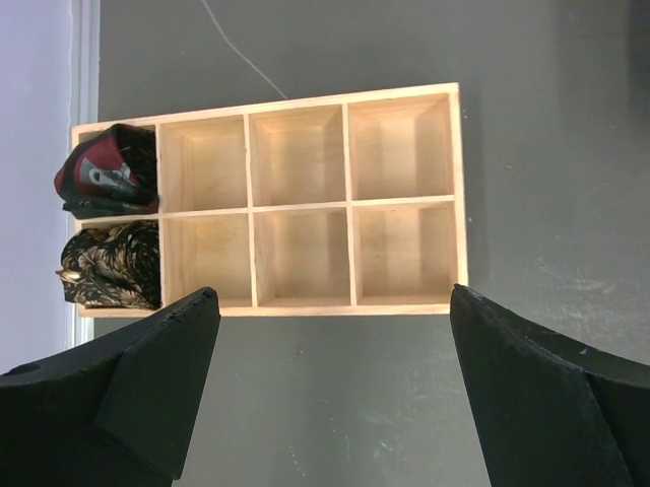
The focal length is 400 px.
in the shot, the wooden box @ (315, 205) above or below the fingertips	above
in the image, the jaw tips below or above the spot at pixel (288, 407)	above
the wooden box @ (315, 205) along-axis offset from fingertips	12.7 cm
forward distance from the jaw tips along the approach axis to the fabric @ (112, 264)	9.3 cm
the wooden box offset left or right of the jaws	left: 1.3 cm
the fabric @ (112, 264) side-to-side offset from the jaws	left: 16.3 cm
